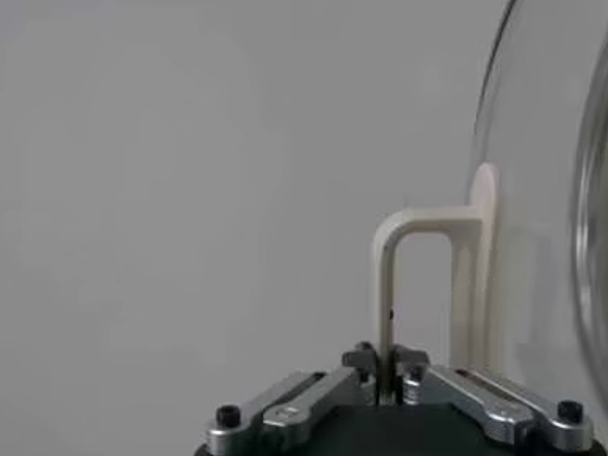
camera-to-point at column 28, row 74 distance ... 62.9 cm
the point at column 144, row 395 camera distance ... 61.1 cm
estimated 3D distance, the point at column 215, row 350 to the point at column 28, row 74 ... 38.5 cm
